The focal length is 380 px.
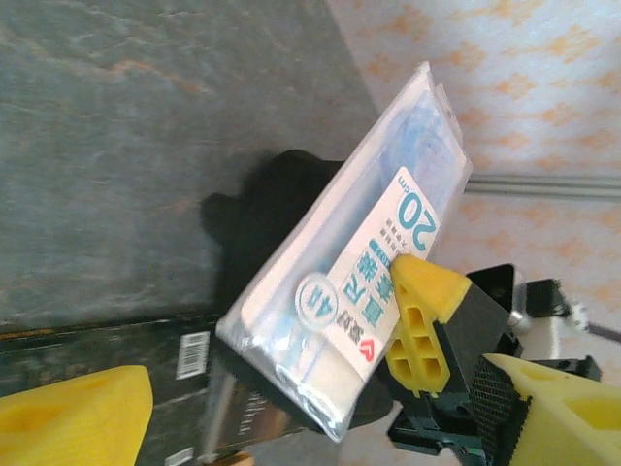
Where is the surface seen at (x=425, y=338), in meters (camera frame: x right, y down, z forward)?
(0.059, 0.051, 0.187)

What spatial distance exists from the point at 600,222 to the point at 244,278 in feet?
2.320

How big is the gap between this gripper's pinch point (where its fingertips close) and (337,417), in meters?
0.080

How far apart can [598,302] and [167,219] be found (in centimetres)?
73.1

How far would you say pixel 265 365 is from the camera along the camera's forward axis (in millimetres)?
142

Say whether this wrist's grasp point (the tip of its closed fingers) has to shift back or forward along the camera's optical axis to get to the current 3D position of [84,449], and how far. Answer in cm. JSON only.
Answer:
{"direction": "back", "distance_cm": 2.5}

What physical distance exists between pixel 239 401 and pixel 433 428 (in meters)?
0.275

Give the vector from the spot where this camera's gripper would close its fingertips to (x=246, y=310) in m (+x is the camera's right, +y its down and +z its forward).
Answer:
(-0.022, -0.008, 0.042)

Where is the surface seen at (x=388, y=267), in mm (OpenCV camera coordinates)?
(42, 17, 193)

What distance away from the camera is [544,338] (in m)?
0.223

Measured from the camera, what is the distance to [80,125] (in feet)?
0.813

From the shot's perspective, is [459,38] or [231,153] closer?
[231,153]

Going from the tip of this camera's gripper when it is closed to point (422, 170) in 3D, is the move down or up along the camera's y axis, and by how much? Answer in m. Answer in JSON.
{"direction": "up", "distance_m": 0.073}

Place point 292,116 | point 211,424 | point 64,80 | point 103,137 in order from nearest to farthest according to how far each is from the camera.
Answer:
1. point 64,80
2. point 103,137
3. point 211,424
4. point 292,116

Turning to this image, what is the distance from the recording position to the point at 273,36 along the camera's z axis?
0.411m

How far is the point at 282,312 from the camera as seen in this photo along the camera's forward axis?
14.9 cm

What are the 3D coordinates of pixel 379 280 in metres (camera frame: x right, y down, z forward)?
(0.036, 0.023, 0.187)

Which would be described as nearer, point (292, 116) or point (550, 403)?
point (550, 403)

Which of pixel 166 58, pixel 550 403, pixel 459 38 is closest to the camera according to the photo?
pixel 550 403

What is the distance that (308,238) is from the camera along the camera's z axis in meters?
0.161

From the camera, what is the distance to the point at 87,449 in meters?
0.069

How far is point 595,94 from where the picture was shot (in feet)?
1.761

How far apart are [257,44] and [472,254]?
1.988 ft

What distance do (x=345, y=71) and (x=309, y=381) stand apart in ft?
1.699

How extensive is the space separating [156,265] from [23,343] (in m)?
0.107

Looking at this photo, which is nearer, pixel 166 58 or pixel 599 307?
pixel 166 58

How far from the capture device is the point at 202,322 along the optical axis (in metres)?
0.346
